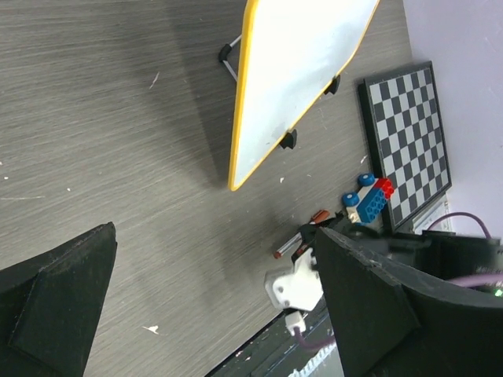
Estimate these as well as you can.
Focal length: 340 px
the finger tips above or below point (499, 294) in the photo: Above
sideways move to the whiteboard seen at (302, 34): Right by 8 cm
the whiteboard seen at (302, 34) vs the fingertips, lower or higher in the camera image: Higher
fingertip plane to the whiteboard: 23 cm
